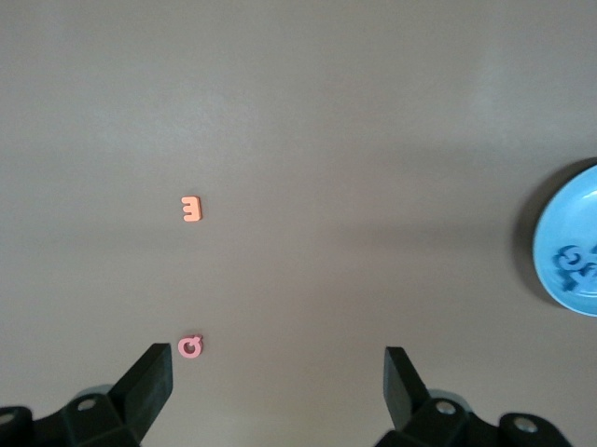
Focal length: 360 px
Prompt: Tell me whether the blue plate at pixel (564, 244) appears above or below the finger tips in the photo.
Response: Above.

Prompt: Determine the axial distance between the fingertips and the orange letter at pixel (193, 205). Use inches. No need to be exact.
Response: Approximately 12 in.

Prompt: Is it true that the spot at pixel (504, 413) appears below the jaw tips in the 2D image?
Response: Yes.

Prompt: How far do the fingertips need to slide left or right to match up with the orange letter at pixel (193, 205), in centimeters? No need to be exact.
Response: Left: 13 cm.

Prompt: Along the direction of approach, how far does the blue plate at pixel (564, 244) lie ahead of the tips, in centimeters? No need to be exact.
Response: Approximately 29 cm.

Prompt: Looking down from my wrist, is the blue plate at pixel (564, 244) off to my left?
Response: No.

